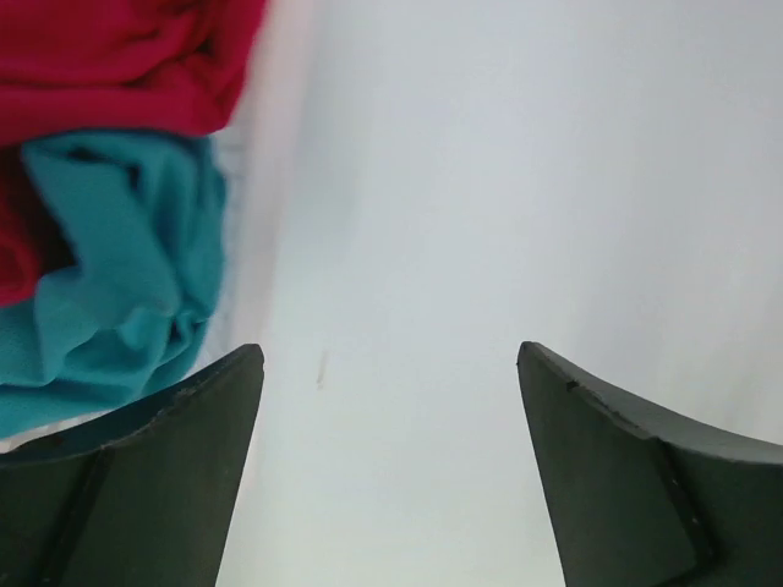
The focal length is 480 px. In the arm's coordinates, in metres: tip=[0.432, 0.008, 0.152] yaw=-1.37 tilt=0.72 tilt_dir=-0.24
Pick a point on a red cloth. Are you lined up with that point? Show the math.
Red cloth: at (86, 64)
Spot straight below the gripper: (308, 274)
Gap right in the image ~ -0.076 m
Gap up in the image ~ 0.083 m
Image right, in the arm's axes = (cos(yaw), sin(yaw)) = (cos(-1.37), sin(-1.37)) = (0.199, -0.980)
Image up, in the arm's axes = (-sin(yaw), cos(yaw)) = (0.980, 0.199)
Move = gap right * image right + gap up * image up = -0.076 * (0.199, -0.980) + 0.083 * (0.980, 0.199) = (0.066, 0.091) m
Goal = tip + move = (0.432, 0.008) + (0.066, 0.091) = (0.498, 0.099) m
Length of the move = sqrt(0.066**2 + 0.091**2) = 0.112 m
Lined up (within 0.02 m)? 0.112 >= 0.02, so no
